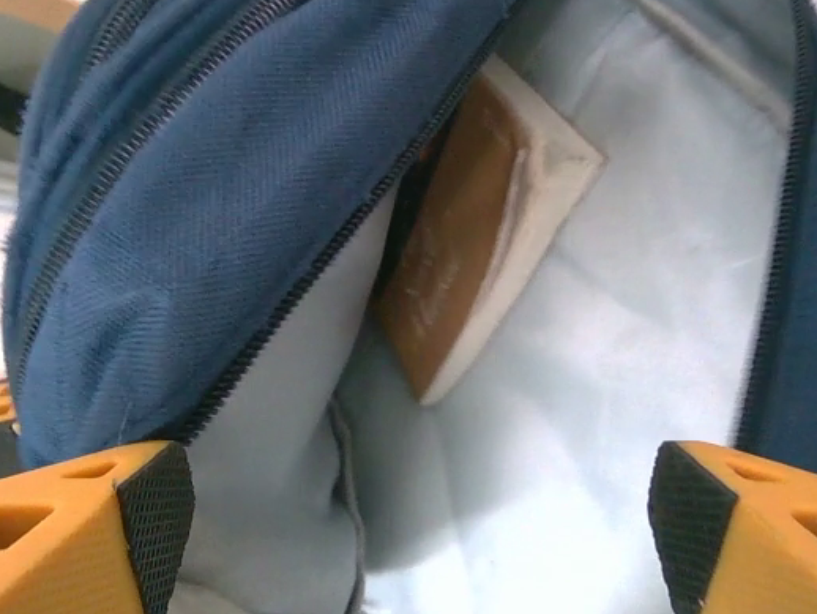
tcp to the coarse navy backpack at [235, 108] along the approach axis, how far
Give it in millimetres. Reply in plain English.
Answer: 42 mm forward.
how far sideways is the coarse navy backpack at [235, 108] from the tool tip
Give it in millimetres. Reply in plain English.
Answer: Just about 34 mm to the left.
In the wrist camera, up or down from the end effector centerline, how far is the coarse navy backpack at [235, 108] (millimetres)? Reply in plain English.
Answer: Go 44 mm up.
